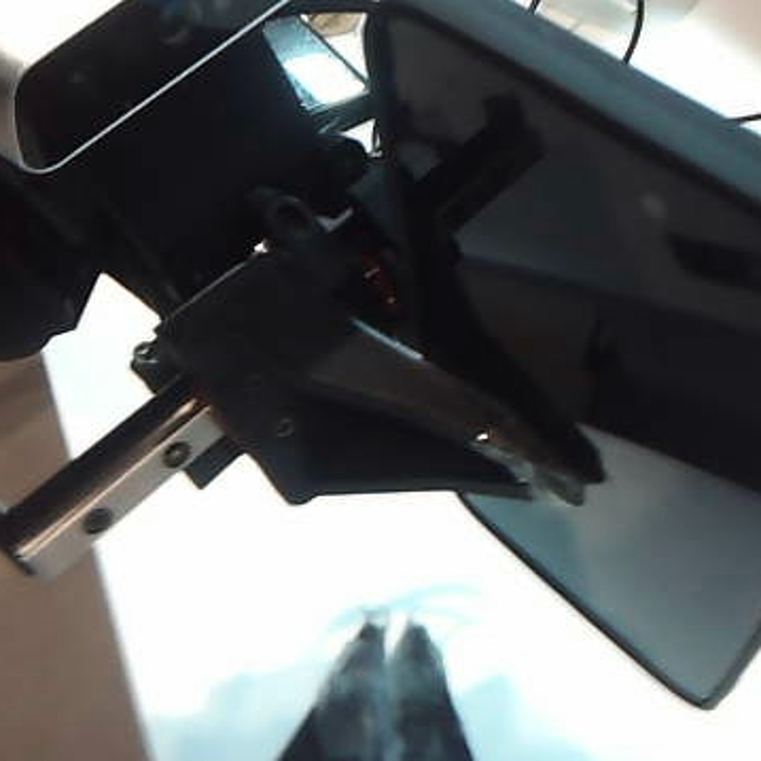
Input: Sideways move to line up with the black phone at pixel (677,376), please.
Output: right 3.5 cm
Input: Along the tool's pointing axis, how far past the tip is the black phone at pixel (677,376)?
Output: roughly 4.1 cm
